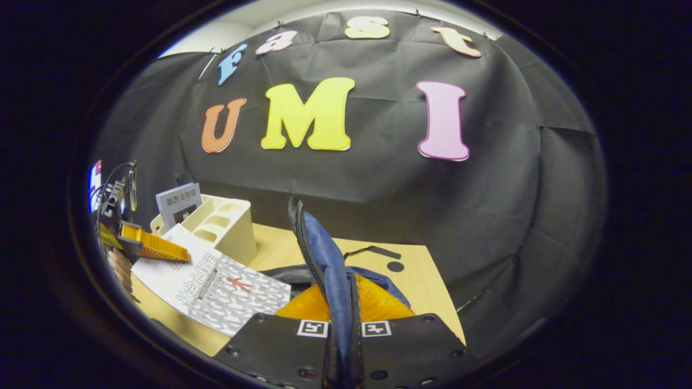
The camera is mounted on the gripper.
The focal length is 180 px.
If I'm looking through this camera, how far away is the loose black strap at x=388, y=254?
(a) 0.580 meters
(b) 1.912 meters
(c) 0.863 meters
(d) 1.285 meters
a

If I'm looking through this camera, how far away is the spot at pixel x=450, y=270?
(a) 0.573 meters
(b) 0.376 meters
a

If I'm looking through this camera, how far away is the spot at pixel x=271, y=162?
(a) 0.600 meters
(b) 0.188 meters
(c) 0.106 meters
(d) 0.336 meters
a

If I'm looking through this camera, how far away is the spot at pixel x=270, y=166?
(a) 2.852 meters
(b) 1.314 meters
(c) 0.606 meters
c

